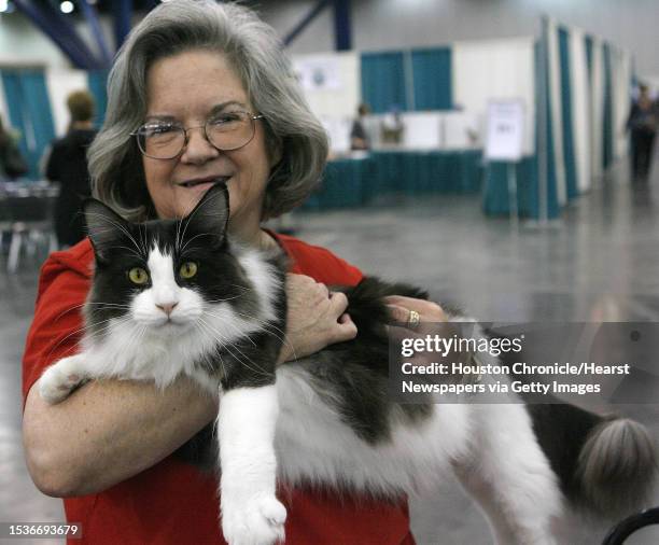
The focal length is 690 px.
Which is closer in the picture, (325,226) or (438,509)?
(438,509)

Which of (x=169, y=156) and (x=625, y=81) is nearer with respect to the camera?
(x=169, y=156)

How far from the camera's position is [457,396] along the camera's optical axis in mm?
1279

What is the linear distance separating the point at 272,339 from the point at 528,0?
20000 mm

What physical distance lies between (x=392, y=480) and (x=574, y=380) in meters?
0.37

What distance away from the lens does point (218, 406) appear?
108 centimetres

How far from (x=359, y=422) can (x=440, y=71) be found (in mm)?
13217

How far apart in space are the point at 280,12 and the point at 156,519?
20.6m

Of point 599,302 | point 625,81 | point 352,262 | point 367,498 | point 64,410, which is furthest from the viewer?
point 625,81

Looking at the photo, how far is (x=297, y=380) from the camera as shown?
1.15 metres

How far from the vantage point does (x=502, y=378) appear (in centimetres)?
131

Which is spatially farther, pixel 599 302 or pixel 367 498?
pixel 599 302

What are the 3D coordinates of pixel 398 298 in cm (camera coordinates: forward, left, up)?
(137, -14, -5)

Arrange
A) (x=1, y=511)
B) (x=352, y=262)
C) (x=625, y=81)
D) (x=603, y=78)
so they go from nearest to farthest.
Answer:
(x=1, y=511) → (x=352, y=262) → (x=603, y=78) → (x=625, y=81)

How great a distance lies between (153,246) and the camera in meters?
1.03

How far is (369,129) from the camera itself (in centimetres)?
1341

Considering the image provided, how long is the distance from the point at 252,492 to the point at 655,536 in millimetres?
1796

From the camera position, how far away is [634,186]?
489 inches

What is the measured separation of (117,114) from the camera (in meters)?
1.39

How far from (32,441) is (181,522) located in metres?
0.28

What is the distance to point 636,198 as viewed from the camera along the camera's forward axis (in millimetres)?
10766

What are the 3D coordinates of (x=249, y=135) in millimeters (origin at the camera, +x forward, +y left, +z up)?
(1369, 160, 273)

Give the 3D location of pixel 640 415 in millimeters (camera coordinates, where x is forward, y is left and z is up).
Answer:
(1267, -572, -263)
